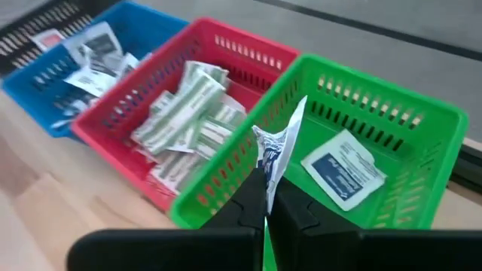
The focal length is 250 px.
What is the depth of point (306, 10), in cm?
127.3
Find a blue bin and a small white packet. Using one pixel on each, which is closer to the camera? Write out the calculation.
Blue bin: pixel (144, 27), depth ≈ 28.0 cm
Small white packet: pixel (340, 168), depth ≈ 19.1 cm
Comparison: 19.1 < 28.0
Closer: small white packet
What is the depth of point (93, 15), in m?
0.346
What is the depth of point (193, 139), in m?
0.204
